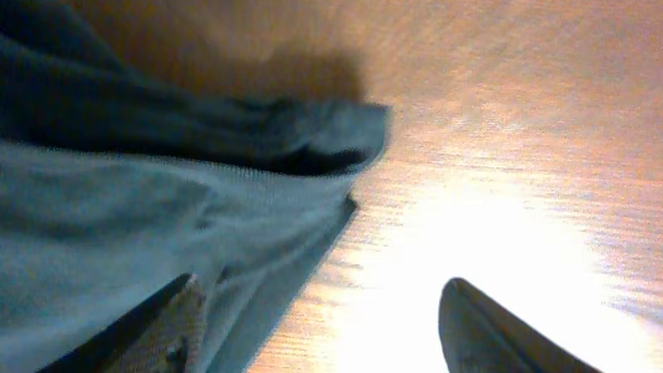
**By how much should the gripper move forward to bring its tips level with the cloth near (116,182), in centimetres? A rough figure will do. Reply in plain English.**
The fingertips would draw level with the cloth near (116,182) after a forward move of 8 centimetres.

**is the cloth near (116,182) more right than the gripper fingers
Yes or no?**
No.

